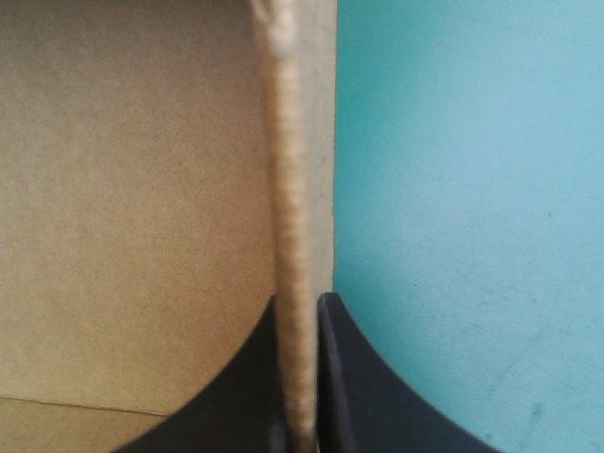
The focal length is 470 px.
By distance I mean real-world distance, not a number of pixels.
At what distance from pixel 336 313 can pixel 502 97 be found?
1.209 feet

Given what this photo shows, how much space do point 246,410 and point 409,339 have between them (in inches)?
12.48

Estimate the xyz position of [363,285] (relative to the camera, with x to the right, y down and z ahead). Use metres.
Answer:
(0.052, 0.067, 0.385)

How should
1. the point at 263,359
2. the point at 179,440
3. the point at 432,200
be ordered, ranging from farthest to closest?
the point at 432,200 → the point at 263,359 → the point at 179,440

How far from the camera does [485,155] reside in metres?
0.399

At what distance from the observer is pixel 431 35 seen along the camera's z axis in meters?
0.451

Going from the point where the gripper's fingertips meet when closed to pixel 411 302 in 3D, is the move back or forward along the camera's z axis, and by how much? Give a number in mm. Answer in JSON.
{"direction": "forward", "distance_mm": 250}

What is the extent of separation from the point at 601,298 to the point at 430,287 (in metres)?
0.120

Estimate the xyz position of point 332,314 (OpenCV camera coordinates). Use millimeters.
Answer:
(7, 25, 106)

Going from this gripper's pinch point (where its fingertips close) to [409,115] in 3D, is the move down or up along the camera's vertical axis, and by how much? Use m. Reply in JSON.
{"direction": "up", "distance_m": 0.114}

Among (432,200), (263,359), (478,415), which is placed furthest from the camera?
(432,200)

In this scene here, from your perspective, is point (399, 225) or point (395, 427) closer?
point (395, 427)

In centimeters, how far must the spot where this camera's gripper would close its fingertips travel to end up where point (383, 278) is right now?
27.1

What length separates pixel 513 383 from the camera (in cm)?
33.9

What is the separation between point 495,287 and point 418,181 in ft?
0.346

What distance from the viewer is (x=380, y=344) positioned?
367 mm

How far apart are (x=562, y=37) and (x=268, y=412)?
462 millimetres

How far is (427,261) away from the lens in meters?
0.380

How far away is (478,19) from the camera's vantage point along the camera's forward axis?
0.446 metres

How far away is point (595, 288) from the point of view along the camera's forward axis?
348 millimetres

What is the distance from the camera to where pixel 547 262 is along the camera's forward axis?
36.1cm

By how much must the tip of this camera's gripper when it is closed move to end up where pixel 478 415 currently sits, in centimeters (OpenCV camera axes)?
(12.6, 11.9, 21.5)

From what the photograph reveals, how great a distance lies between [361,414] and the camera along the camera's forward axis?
0.225ft

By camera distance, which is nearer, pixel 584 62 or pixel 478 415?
pixel 478 415

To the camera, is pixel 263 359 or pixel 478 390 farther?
pixel 478 390

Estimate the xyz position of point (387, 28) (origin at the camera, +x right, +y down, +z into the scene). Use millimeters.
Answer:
(86, -175, 465)

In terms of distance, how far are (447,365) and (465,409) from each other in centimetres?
3.1
